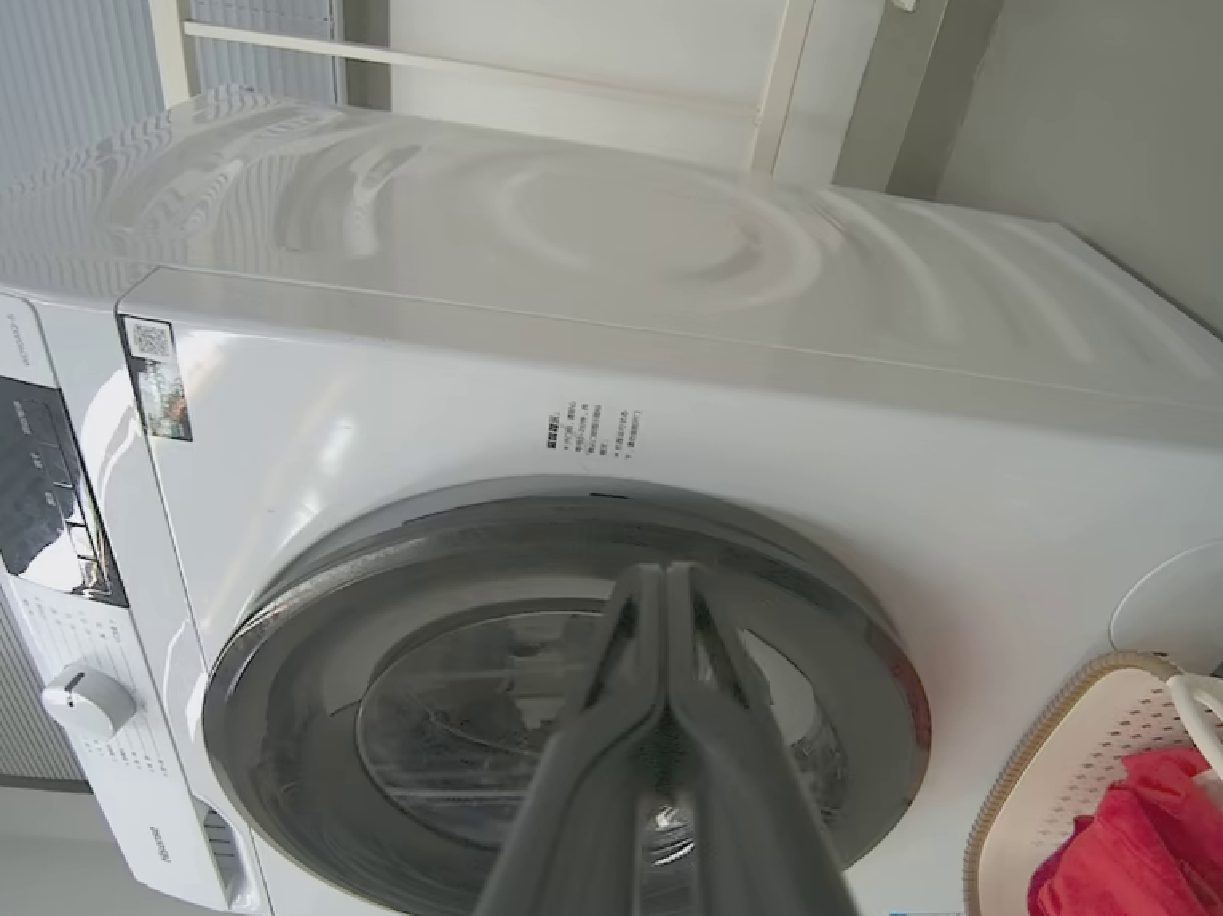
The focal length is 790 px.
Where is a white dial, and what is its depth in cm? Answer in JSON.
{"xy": [85, 699], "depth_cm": 52.0}
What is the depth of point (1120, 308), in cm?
56.5
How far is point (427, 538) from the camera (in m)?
0.401
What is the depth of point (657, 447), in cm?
40.9
